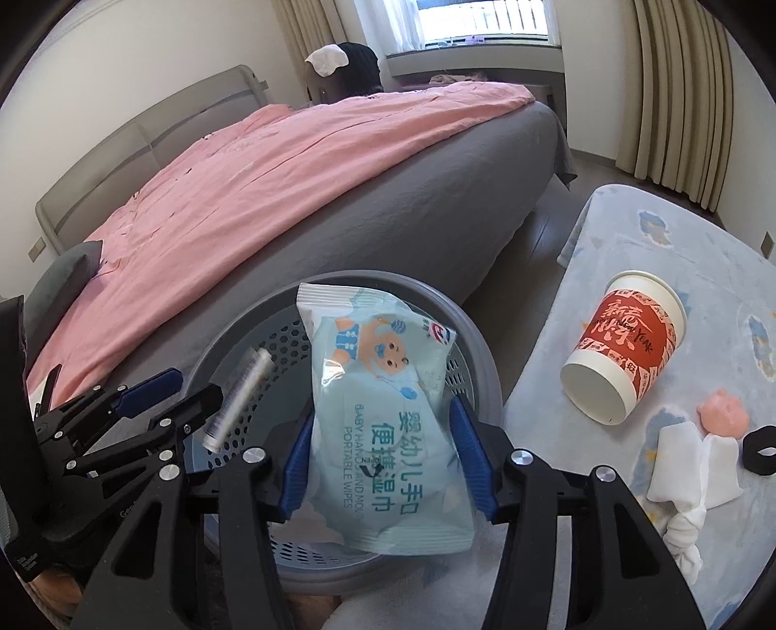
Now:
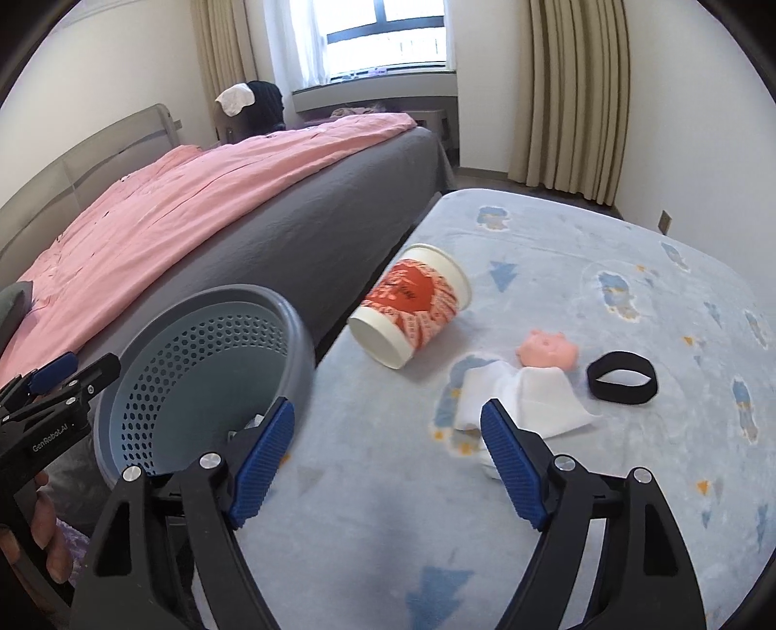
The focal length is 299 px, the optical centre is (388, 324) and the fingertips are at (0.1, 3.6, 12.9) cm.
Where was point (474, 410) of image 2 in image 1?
[677, 483]
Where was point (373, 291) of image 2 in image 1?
[596, 325]
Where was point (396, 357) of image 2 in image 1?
[616, 416]
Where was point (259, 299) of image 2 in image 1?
[418, 295]
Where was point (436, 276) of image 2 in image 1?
[668, 323]
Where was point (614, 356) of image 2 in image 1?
[769, 430]
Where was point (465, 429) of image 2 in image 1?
[656, 500]
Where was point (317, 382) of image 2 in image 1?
[510, 424]
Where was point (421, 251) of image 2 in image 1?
[650, 284]
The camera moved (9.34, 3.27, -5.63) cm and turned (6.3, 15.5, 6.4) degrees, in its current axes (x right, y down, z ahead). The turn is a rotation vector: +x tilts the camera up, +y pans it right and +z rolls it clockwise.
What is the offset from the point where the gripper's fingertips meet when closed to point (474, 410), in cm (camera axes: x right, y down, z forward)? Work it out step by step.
Same point in image 1: (677, 483)
Lens distortion: too large to triangulate
Depth ≈ 17.9 cm
Right of the camera ≈ 5.4 cm
Down from the camera ≈ 5.5 cm
From the fingertips = (right, down, depth) - fingertips = (5.4, 5.5, 17.9) - (0.1, 3.6, 12.9) = (5.3, 1.9, 5.0) cm
If I closed now, would that point be between the fingertips? no
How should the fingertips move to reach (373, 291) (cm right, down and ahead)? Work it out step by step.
Same point in image 1: (596, 325)
Lens distortion: too large to triangulate
Depth ≈ 22.3 cm
Right of the camera = (x - centre x) · depth / focal length = (373 - 388) · 22.3 / 299 = -1.1 cm
Down from the camera = (y - centre y) · depth / focal length = (291 - 324) · 22.3 / 299 = -2.5 cm
From the fingertips = (right, down, depth) - fingertips = (-1.1, -2.5, 22.3) - (0.1, 3.6, 12.9) = (-1.2, -6.1, 9.4) cm
If I closed now, would that point be between the fingertips? no
